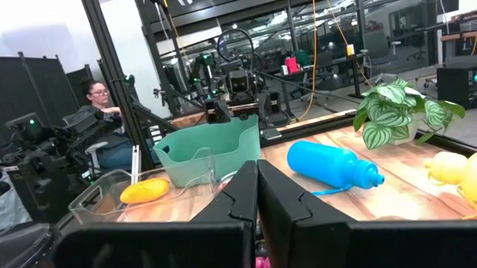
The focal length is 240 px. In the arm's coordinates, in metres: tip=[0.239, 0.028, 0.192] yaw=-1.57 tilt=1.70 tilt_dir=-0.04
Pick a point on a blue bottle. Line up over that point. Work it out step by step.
Blue bottle: pixel (330, 164)
Where the gripper would land: below the image
Gap right in the image ~ 0.121 m
Gap up in the image ~ 0.311 m
Image right, in the arm's axes = (cos(yaw), sin(yaw)) = (cos(-1.57), sin(-1.57)) = (0.001, -1.000)
Image up, in the arm's axes = (-sin(yaw), cos(yaw)) = (1.000, 0.001)
Move = gap right * image right + gap up * image up = 0.121 * (0.001, -1.000) + 0.311 * (1.000, 0.001) = (0.311, -0.121) m
Target = tip + move = (0.239, 0.028) + (0.311, -0.121) = (0.550, -0.093) m
Distance to move = sqrt(0.311**2 + (-0.121)**2) = 0.334 m
Lined up to begin with (within 0.02 m)? 0.334 >= 0.02, so no
